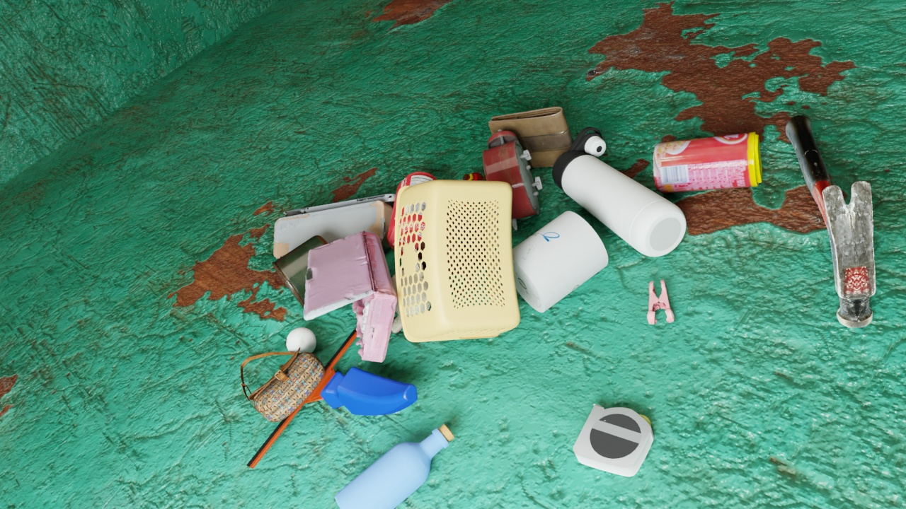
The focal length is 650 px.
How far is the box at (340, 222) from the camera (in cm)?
107.6
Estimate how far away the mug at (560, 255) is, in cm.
80.0
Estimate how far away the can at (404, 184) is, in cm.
98.0
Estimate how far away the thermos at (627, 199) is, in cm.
84.5
